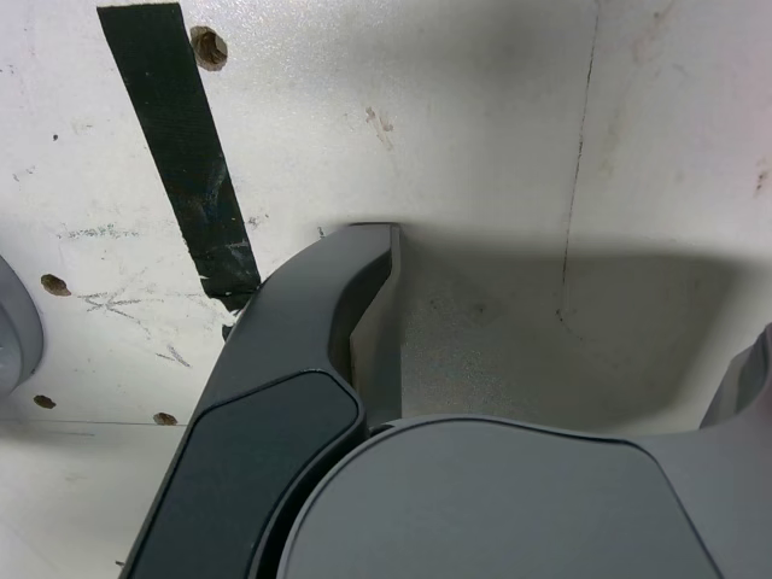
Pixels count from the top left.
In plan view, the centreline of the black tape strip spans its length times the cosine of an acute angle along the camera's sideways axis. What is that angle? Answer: 84 degrees
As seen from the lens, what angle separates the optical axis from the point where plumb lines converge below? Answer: 36 degrees
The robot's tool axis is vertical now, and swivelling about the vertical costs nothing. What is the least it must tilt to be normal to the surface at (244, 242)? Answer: 0 degrees
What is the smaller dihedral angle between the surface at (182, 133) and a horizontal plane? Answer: 1 degree
